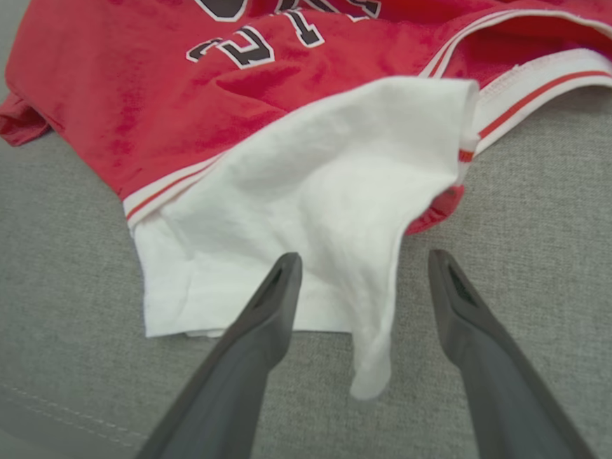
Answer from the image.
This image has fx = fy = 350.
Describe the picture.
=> Two dark gripper fingers reach toward a crumpled white cloth lying with a red garment with black and white lettering on a grey surface.
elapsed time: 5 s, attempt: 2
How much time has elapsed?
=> 5 seconds
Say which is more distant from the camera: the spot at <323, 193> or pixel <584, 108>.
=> pixel <584, 108>
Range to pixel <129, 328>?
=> around 6.2 in
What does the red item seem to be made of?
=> It seems to be made of fabric.
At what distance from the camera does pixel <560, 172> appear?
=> around 5.2 in
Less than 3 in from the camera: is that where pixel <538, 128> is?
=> no
